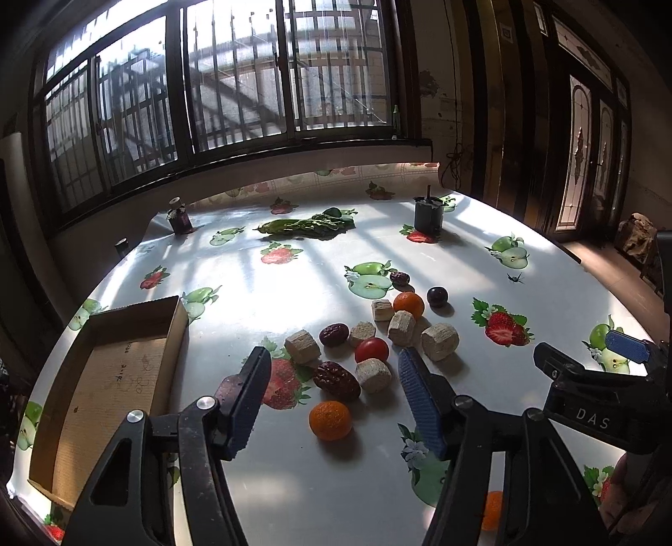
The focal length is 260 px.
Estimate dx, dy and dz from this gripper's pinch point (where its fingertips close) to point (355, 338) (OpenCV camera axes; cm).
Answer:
(2.1, 2.0, 12.3)

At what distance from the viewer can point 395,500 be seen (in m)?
0.132

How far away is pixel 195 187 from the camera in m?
1.148

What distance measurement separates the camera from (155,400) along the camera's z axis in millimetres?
176

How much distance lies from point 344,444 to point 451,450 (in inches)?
5.76

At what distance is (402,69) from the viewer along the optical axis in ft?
3.300

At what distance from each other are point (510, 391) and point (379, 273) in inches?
9.41

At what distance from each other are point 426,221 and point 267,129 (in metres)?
1.181

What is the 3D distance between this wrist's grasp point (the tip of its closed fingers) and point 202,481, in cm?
9.4

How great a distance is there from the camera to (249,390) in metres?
0.090

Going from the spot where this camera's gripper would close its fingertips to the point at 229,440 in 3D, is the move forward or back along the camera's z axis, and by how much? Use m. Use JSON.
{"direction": "back", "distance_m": 0.067}

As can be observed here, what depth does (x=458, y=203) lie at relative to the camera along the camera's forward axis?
560mm

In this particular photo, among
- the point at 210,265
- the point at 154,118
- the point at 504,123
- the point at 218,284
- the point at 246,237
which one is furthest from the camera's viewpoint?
the point at 154,118

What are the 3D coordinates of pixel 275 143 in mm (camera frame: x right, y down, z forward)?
(-322, -762, 1231)

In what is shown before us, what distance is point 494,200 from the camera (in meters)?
1.150

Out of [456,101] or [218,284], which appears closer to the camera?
[218,284]

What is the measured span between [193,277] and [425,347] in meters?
0.383

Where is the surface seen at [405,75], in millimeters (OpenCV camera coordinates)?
(376, -1105, 1009)

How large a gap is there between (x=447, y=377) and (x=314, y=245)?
0.321 m

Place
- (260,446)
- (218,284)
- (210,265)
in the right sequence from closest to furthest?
(260,446) < (218,284) < (210,265)

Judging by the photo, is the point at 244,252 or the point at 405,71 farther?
the point at 405,71

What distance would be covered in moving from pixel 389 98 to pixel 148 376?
157.7 centimetres

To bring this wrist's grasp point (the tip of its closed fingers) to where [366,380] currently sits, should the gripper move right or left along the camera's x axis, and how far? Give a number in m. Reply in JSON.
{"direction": "right", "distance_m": 0.026}

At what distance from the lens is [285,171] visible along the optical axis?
1.211 m

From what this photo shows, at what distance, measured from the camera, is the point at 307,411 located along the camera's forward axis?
205 mm

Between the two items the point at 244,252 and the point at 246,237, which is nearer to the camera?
the point at 244,252

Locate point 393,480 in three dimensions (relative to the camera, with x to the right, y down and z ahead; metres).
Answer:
(0.043, 0.146, 0.147)
